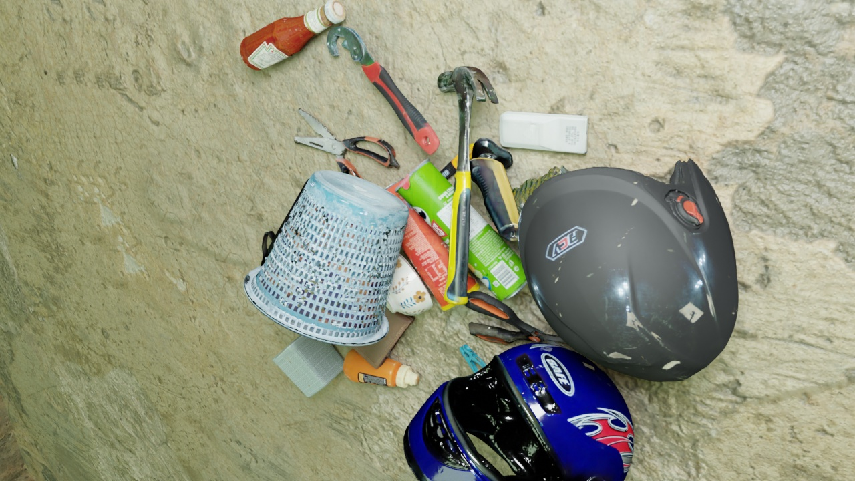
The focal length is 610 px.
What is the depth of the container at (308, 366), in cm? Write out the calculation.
Opposite edges: (291, 342), (328, 383)
Real size across the line of sight ≈ 11.3 cm
Apparent size = √((328 - 291)² + (383 - 342)²) = 55 px
Depth = focal length · real size / apparent size = 610 · 11.3 / 55 = 125.3 cm
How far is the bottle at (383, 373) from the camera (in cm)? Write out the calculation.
Opposite edges: (343, 363), (419, 381)
Real size across the line of sight ≈ 14.8 cm
Apparent size = √((419 - 343)² + (381 - 363)²) = 78 px
Depth = focal length · real size / apparent size = 610 · 14.8 / 78 = 115.7 cm
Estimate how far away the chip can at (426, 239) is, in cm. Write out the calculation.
Opposite edges: (391, 186), (469, 292)
Real size across the line of sight ≈ 21.0 cm
Apparent size = √((469 - 391)² + (292 - 186)²) = 132 px
Depth = focal length · real size / apparent size = 610 · 21.0 / 132 = 97.0 cm
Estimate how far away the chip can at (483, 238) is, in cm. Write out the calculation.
Opposite edges: (408, 174), (522, 289)
Real size across the line of sight ≈ 24.3 cm
Apparent size = √((522 - 408)² + (289 - 174)²) = 162 px
Depth = focal length · real size / apparent size = 610 · 24.3 / 162 = 91.5 cm
